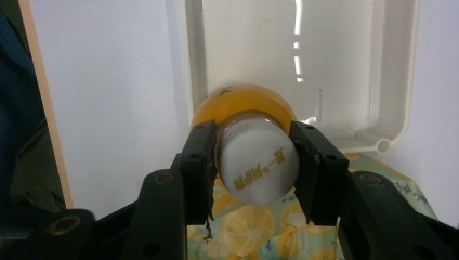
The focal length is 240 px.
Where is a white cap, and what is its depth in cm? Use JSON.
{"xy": [259, 167], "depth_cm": 8.9}
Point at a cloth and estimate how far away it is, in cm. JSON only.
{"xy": [259, 232], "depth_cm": 18.6}
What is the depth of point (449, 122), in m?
0.264
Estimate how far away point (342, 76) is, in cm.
24.3
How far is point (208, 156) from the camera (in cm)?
8.4
